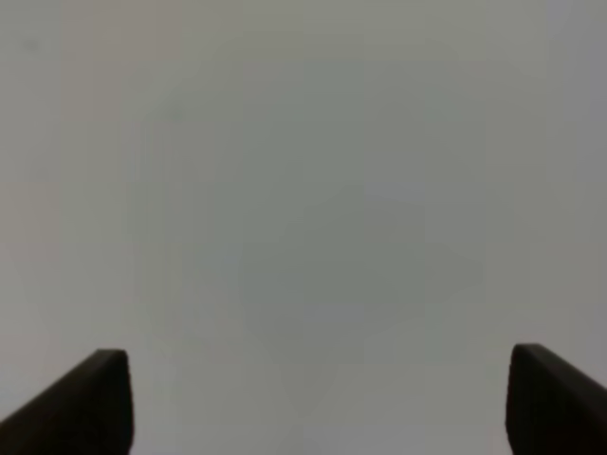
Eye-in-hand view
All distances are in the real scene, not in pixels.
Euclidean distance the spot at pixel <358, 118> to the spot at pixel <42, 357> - 254 mm
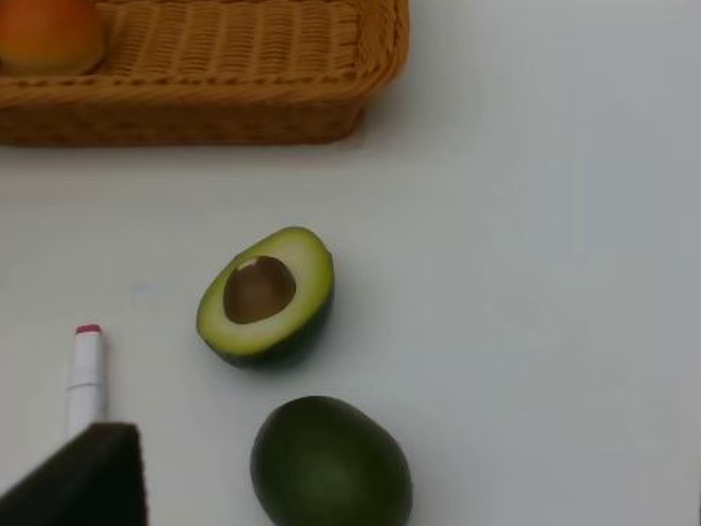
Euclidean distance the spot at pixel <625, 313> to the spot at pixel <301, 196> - 194 mm
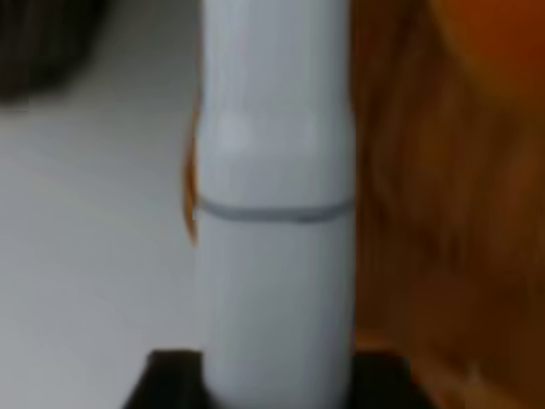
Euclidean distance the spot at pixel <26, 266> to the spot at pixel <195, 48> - 85 mm
